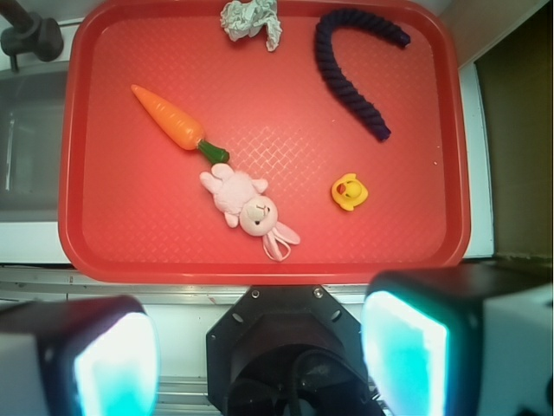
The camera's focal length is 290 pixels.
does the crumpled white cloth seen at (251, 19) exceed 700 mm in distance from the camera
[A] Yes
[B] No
[B] No
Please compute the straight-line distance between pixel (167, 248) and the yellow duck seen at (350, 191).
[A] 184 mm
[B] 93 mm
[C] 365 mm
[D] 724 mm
[A] 184 mm
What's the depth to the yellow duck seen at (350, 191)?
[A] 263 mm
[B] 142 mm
[A] 263 mm
